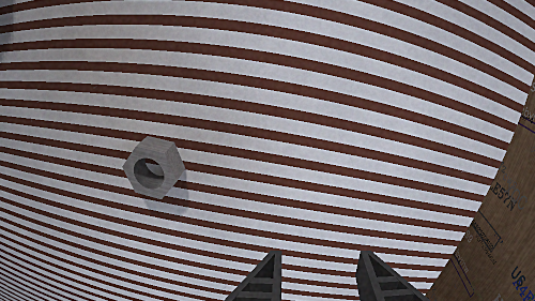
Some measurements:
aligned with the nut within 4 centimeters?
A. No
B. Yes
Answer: A
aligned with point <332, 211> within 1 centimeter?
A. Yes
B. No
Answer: B
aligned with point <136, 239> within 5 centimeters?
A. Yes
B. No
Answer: B
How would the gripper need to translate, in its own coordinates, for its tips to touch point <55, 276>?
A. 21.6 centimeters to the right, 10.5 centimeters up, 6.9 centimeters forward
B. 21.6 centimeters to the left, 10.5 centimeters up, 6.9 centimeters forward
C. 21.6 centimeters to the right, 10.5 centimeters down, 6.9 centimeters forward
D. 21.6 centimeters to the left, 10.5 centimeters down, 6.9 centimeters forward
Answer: D
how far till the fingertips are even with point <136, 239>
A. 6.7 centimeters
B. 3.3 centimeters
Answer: A
